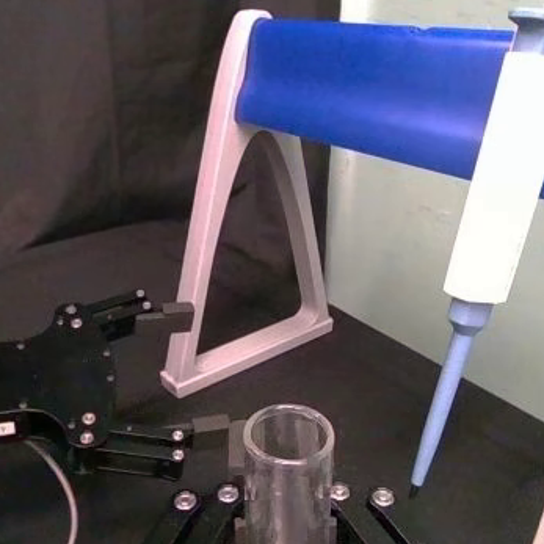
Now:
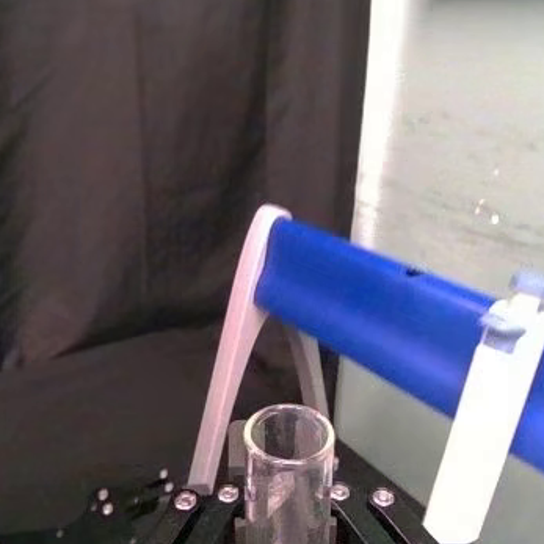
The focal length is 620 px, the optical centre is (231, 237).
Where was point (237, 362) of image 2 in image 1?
[219, 192]
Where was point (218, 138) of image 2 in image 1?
[189, 5]
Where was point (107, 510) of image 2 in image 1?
[76, 324]
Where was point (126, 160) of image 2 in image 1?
[89, 26]
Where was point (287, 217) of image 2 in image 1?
[268, 17]
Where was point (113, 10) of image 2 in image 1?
out of view
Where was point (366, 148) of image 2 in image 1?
hidden
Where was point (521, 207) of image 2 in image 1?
hidden
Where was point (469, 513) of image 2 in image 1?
[498, 261]
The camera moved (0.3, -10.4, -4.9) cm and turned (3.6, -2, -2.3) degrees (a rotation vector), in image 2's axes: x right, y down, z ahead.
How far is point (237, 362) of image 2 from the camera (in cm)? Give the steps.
In image 1: (219, 192)
Lens distortion: small
Corrected for the turn = (219, 192) rotated by (-3.6, 2, 2.3) degrees = (242, 231)
Shift in y = 231 - 362 = -131 px
Pixels from centre = 231 - 237 = -6 px
Depth = (focal length * move down - pixels from centre * move ahead) / shift = (620 * (-10.4) - (-6) * (-4.9)) / (-131) = (-6448 - 29.4) / (-131) = -6477.4 / (-131) = 49.4 cm
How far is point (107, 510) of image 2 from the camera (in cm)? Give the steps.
In image 1: (76, 324)
Lens distortion: small
Corrected for the turn = (76, 324) rotated by (-3.6, 2, 2.3) degrees = (93, 357)
Shift in y = 357 - 510 = -153 px
Pixels from centre = 357 - 237 = 120 px
Depth = (focal length * move down - pixels from centre * move ahead) / shift = (620 * (-10.4) - 120 * (-4.9)) / (-153) = (-6448 - (-588)) / (-153) = -5860 / (-153) = 38.3 cm
